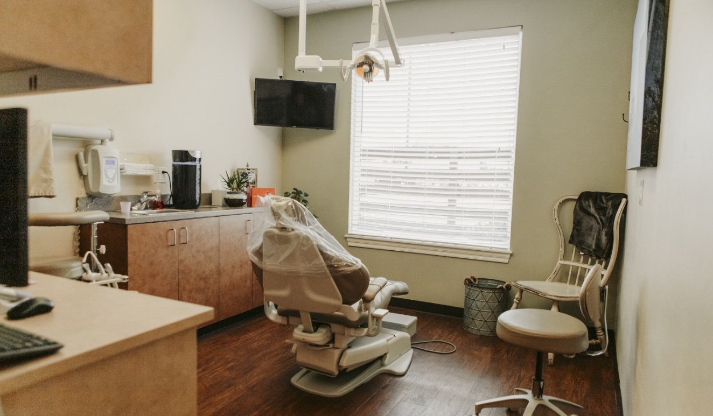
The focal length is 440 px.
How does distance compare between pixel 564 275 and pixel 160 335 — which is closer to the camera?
pixel 160 335

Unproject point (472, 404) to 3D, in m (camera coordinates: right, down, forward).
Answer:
(0.66, 1.12, 2.49)

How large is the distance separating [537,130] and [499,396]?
2.17 m

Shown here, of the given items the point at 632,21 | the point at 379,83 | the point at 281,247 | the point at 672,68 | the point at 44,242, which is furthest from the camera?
the point at 379,83

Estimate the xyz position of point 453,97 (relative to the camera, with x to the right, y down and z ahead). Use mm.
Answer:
(882, -1007, 3982)

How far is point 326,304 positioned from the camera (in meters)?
2.36

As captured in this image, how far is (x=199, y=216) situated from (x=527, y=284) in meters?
2.50

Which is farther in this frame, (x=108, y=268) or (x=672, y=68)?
(x=108, y=268)

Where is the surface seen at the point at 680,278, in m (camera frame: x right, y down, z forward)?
(0.88, 0.19, 1.18)

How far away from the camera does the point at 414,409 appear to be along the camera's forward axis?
2.42m

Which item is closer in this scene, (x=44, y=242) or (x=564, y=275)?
(x=44, y=242)

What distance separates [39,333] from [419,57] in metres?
3.82

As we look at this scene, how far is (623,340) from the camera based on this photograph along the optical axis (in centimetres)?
253

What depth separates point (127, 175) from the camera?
3279mm

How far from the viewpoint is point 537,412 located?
2375 mm

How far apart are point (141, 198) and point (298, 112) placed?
70.2 inches

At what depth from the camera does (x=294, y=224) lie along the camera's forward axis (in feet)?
7.46

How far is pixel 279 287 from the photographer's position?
2.42m

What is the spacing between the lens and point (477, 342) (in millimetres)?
3479

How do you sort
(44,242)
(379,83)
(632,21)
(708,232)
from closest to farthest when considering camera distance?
(708,232) < (44,242) < (632,21) < (379,83)

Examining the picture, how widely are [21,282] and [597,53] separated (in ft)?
12.7

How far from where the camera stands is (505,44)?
3764mm

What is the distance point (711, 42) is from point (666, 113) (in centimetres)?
70
